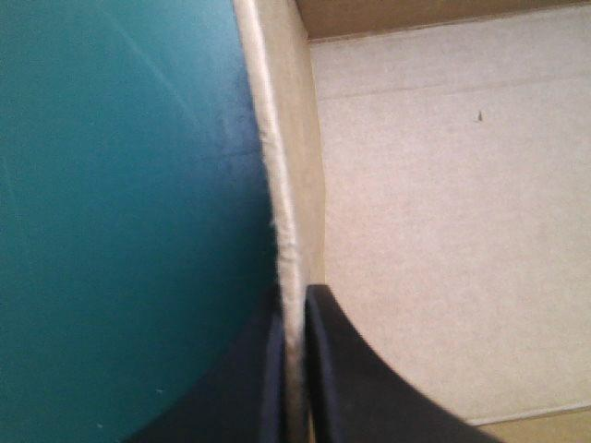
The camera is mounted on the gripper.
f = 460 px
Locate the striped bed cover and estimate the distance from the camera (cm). Not in view.
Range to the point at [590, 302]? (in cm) 20.7 centimeters.
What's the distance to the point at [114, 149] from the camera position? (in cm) 19.0 centimeters.
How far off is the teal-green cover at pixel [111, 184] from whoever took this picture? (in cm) 19.1 centimeters.
